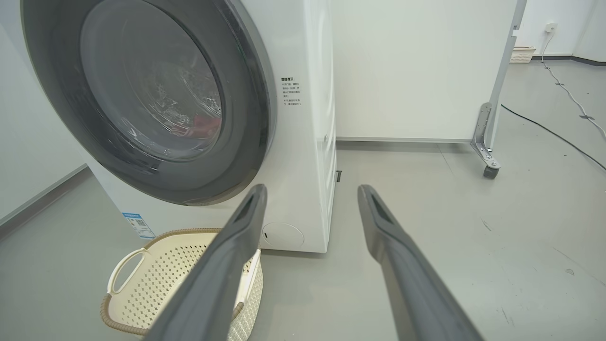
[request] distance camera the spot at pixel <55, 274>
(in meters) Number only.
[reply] 0.632
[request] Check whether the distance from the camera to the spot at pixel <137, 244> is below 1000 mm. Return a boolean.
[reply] True
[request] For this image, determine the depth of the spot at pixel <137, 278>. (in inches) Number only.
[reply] 19.0
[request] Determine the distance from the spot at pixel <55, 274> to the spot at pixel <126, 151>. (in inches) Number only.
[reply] 20.1
